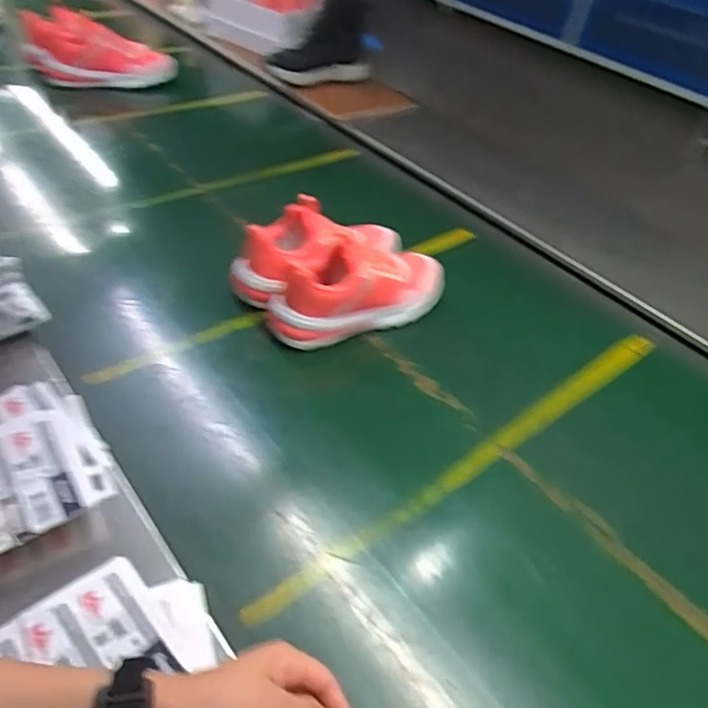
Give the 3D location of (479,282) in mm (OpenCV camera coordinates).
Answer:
(229, -130, 1082)

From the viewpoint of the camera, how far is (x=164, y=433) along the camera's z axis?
0.681 metres

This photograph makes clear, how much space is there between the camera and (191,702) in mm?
390

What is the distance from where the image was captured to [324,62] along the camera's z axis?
1447 mm

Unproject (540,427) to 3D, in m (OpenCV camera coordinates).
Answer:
(0.235, 0.093, 0.749)

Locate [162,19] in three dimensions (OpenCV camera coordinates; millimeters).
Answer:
(-569, -992, 1740)

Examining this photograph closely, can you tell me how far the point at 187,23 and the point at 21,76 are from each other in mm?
486

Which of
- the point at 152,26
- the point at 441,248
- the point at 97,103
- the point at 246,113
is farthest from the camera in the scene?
the point at 152,26

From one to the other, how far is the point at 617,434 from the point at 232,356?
49.3 cm

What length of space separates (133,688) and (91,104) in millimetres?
1301

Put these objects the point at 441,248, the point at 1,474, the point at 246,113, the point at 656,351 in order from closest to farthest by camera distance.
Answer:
the point at 1,474
the point at 656,351
the point at 441,248
the point at 246,113

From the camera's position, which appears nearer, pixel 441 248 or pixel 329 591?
pixel 329 591

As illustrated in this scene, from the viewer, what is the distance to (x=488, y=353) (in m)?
1.148

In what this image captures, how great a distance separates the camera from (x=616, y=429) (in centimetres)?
73.6

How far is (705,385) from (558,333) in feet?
1.208

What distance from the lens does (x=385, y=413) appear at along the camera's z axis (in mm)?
756

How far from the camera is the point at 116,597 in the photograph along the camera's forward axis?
496mm

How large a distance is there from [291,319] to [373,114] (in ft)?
2.797

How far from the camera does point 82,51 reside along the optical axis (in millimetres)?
1308

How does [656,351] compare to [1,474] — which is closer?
[1,474]

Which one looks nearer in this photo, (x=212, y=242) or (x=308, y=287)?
(x=308, y=287)

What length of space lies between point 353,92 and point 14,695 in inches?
54.55

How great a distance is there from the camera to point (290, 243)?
0.855 meters
